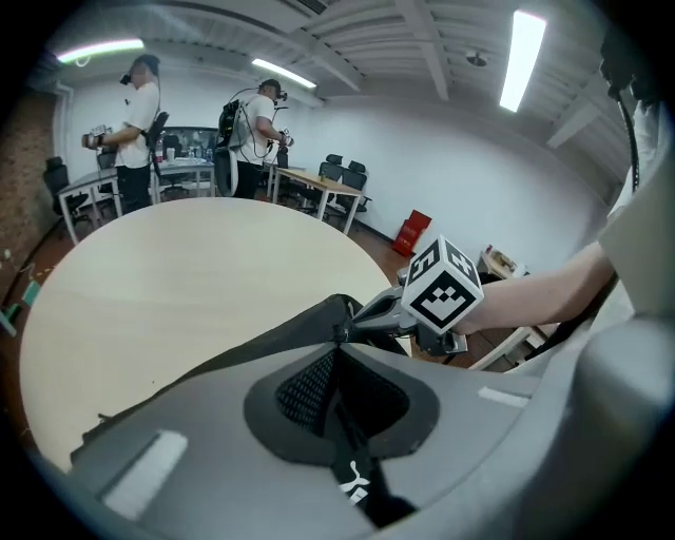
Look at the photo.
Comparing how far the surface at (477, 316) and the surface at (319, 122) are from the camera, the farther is the surface at (319, 122).
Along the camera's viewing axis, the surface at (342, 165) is 312 centimetres out.
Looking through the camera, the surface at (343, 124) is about 278 centimetres away.
